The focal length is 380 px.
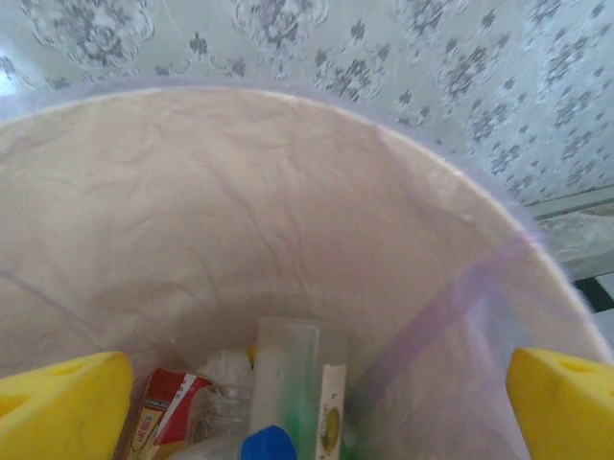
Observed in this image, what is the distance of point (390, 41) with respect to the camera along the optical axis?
293mm

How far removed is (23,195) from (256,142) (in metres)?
0.111

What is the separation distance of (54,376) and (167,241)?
0.171 metres

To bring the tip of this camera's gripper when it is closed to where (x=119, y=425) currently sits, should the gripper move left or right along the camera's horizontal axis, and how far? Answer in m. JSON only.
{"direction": "left", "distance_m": 0.048}

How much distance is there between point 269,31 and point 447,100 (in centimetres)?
19.0

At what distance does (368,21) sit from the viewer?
0.275 metres

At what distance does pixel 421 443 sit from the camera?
21.3cm

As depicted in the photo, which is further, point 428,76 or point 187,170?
point 428,76

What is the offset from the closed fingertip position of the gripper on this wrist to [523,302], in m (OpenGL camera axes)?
(0.075, 0.009, -0.042)

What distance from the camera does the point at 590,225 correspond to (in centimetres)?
54.3

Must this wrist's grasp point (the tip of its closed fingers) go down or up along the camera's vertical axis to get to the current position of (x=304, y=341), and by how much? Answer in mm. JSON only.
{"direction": "down", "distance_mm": 41}

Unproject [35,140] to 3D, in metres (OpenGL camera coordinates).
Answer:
(-0.121, 0.039, -0.162)

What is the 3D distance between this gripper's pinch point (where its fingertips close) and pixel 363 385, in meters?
0.229

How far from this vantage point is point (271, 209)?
0.234 metres

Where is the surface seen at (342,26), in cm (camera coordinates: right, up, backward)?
(2.2, 14.9, -27.2)

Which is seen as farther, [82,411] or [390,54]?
[390,54]

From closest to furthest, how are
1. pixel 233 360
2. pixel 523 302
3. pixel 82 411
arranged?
pixel 82 411, pixel 523 302, pixel 233 360

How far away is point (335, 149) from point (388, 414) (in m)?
0.187

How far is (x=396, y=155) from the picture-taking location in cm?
16.5

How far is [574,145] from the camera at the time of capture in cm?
49.4

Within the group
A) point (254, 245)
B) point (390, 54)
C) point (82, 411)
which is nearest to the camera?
point (82, 411)

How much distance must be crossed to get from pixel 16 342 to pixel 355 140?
209mm

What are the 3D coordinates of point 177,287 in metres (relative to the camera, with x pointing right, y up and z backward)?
(-0.099, -0.042, -0.276)

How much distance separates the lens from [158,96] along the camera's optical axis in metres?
0.176

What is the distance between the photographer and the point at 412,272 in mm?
198

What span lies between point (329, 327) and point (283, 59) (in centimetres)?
19.8

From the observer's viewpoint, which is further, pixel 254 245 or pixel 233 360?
pixel 233 360
